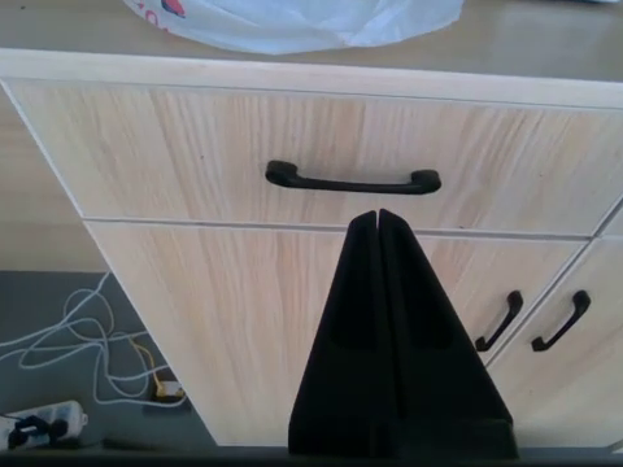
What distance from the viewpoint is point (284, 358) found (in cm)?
53.9

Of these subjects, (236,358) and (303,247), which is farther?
(236,358)

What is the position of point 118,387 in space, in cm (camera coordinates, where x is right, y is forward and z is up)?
(-43.9, 104.9, -35.7)

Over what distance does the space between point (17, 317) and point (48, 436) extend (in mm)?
340

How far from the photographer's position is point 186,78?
0.27m

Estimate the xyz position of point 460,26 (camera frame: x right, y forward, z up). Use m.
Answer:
(0.097, 0.275, 0.133)

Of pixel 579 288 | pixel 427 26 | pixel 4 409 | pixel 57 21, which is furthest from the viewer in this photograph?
pixel 4 409

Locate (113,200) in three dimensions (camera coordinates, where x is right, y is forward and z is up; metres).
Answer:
(-0.146, 0.343, 0.025)

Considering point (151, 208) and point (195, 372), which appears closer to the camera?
point (151, 208)

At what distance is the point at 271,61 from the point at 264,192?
0.335 feet

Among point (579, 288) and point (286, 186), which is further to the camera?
point (579, 288)

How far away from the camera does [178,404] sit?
1025 mm

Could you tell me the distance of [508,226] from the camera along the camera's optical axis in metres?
0.33

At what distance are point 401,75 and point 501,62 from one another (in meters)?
0.06

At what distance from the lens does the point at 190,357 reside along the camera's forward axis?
1.773 feet

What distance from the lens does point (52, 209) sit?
105.4 centimetres

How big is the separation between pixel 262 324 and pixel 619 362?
0.47 meters

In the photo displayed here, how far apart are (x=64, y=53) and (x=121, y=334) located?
0.99 m

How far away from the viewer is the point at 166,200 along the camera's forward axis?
341 mm

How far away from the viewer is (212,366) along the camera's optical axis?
1.843 feet

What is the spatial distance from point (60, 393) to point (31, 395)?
62 millimetres

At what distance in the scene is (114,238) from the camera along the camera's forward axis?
14.37 inches

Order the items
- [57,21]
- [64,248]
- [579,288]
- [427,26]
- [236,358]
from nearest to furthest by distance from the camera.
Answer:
[427,26]
[57,21]
[579,288]
[236,358]
[64,248]
